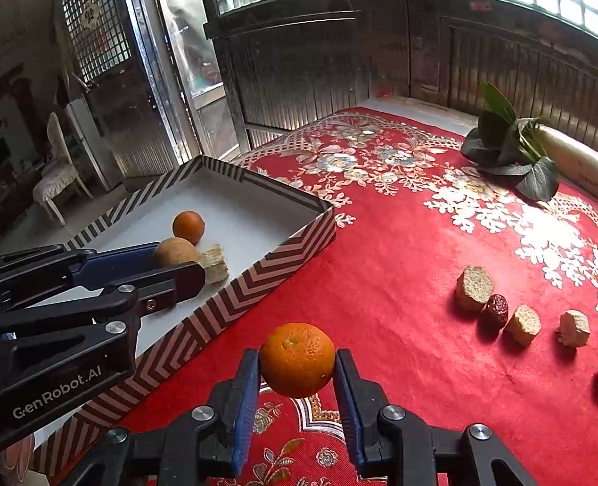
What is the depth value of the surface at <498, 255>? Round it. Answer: 9 inches
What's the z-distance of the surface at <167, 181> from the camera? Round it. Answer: 14 inches
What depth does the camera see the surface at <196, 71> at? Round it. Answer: 68 inches
